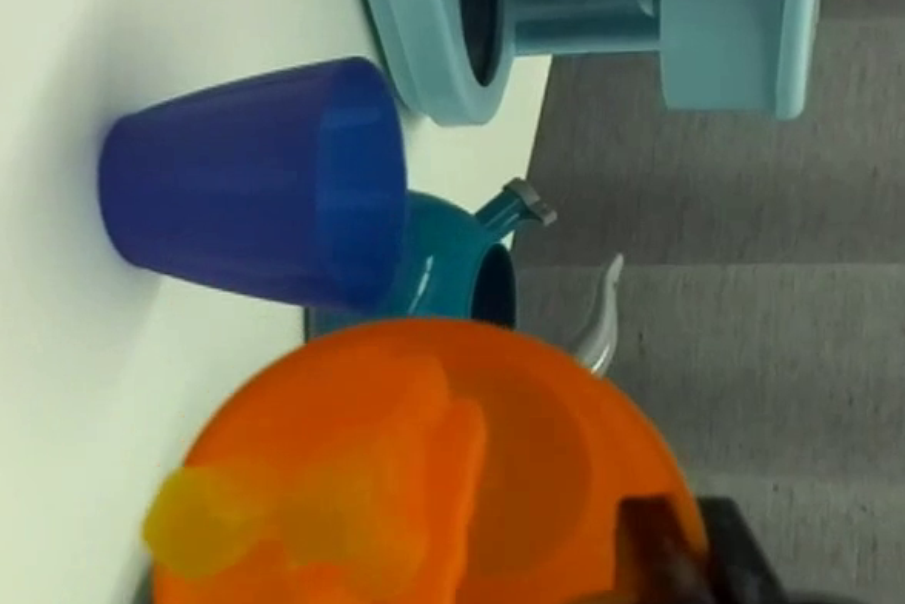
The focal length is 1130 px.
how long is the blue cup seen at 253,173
~10.1 cm
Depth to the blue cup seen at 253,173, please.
~32.6 cm
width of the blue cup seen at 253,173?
~6.4 cm
